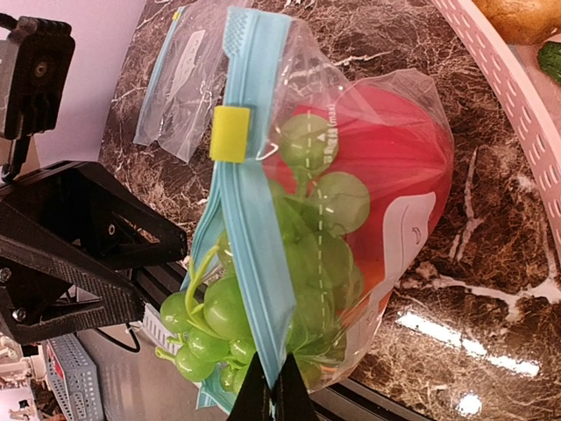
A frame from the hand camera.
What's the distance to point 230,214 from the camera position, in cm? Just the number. 7.3
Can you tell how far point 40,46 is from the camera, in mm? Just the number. 88
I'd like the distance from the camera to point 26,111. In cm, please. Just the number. 9.5
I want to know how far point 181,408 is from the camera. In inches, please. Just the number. 12.6
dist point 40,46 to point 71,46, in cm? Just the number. 1.9
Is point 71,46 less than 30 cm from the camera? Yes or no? Yes.
